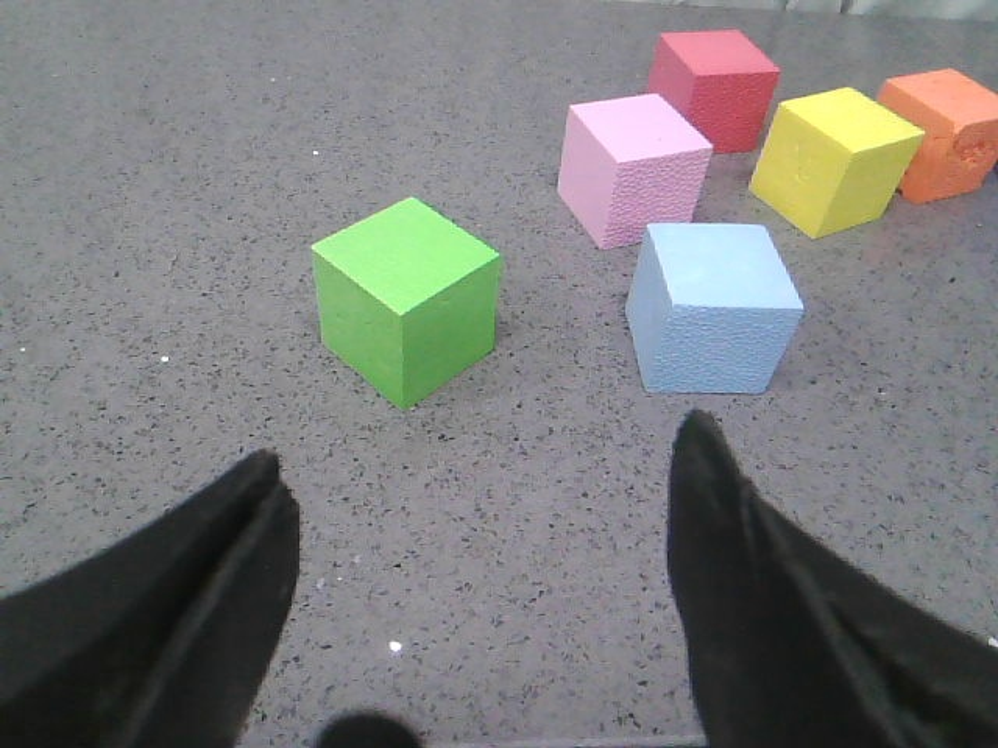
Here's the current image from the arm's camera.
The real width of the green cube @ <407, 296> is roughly 3.6 inches.
